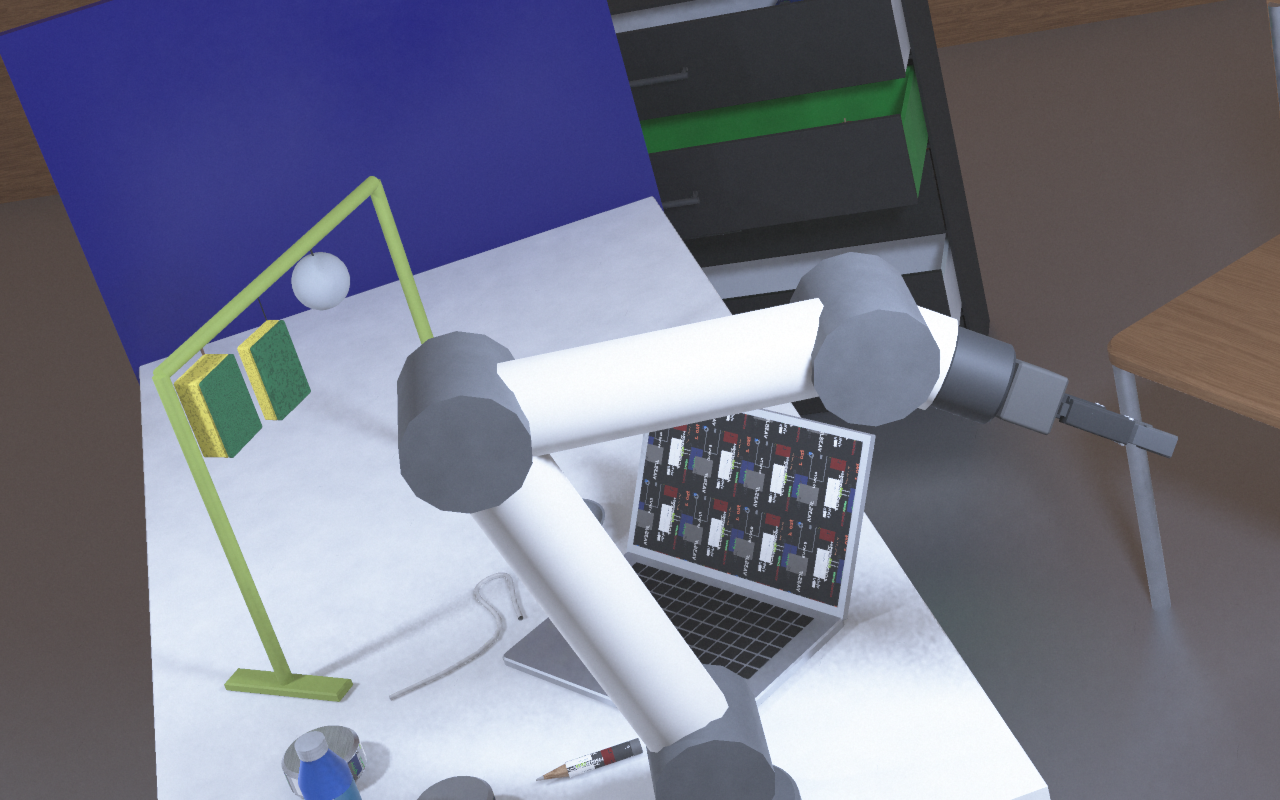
Query: Estimate depth: the sponge at <274, 370>. I need it in meters.
Result: 2.34 m.
Query: In the actual world, the marker at <595, 760> is how far from the sponge at <274, 370> (meters)?
Result: 0.57 m.
Query: Based on this photo, what's the distance between the bottle at <323, 771> and the spot at pixel <123, 46> (meters)?
Result: 1.39 m.
Query: Say whether the spot at pixel <448, 657> is located less than 4.4 m from the camera that shot this. Answer yes or no.
Result: Yes.
Query: Depth to the spot at pixel <123, 46>, please. I need it in meters.
Result: 3.06 m.
Query: Need the camera-distance difference: the spot at pixel <1113, 347> minus the laptop at <737, 545>. I need it in meters.
Result: 0.65 m.
